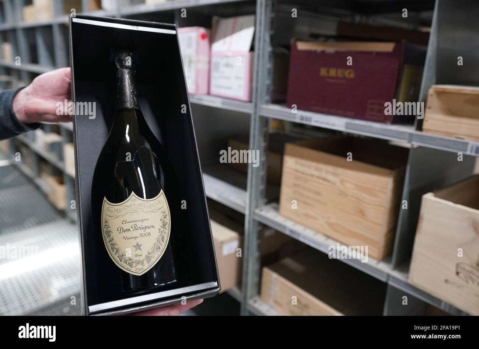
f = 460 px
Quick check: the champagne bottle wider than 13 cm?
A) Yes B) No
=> B
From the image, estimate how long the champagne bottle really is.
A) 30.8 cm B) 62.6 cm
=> A
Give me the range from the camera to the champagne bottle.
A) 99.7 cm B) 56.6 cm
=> B
